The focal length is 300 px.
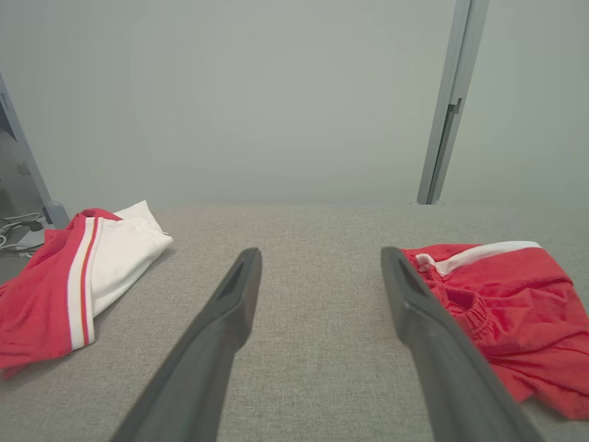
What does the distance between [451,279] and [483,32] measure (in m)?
0.623

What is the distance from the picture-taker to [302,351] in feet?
0.797

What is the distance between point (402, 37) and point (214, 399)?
0.743 m

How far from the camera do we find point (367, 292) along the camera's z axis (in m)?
0.295

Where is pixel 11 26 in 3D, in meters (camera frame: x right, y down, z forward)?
(-0.585, -0.402, 0.655)

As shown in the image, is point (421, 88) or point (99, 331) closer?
point (99, 331)

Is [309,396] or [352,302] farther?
[352,302]

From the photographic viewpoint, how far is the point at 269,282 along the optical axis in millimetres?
318

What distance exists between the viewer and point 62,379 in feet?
0.783

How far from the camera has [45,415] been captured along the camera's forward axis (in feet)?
0.704

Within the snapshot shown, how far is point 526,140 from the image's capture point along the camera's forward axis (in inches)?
27.72

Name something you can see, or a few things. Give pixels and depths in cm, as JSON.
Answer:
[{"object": "shorts", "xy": [518, 307], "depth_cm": 21.7}]

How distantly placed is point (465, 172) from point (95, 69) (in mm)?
906

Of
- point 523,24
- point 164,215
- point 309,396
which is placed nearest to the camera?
point 309,396

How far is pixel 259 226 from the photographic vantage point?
43.5 cm

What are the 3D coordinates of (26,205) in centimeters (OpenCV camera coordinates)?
(-116.5, -6.4, 138.9)

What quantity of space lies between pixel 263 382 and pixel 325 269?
0.458ft

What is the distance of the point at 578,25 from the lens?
0.577 meters
